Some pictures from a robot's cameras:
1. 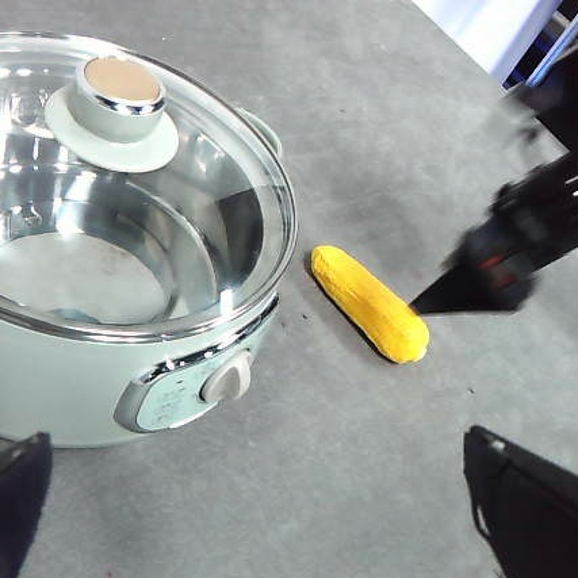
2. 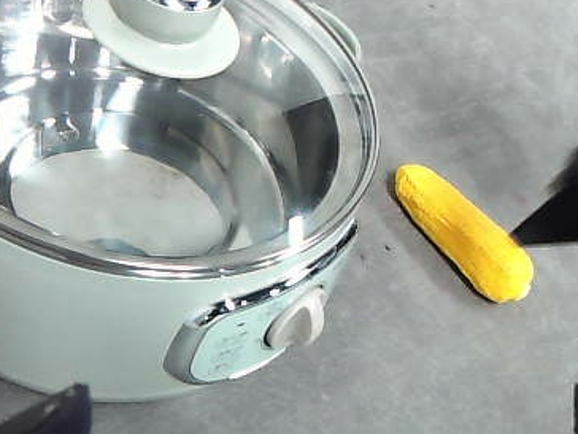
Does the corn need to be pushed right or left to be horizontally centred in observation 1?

left

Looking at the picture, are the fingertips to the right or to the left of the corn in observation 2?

left

